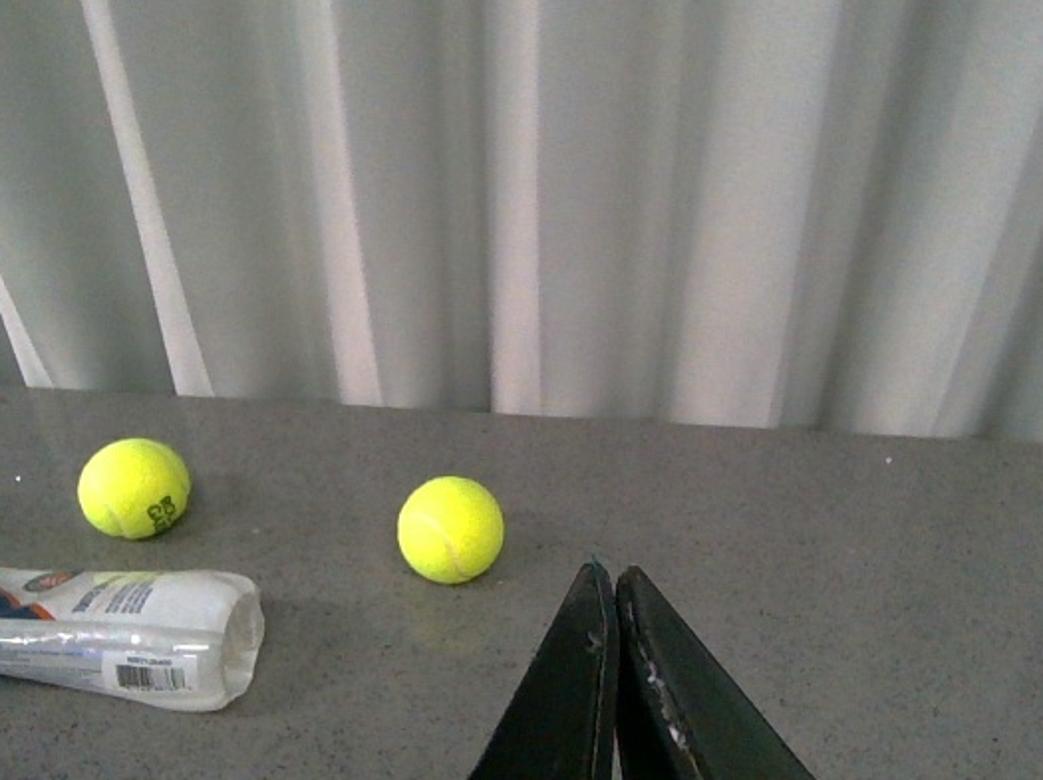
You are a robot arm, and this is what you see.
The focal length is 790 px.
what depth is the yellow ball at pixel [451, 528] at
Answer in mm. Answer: 483
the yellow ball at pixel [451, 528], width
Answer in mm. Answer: 67
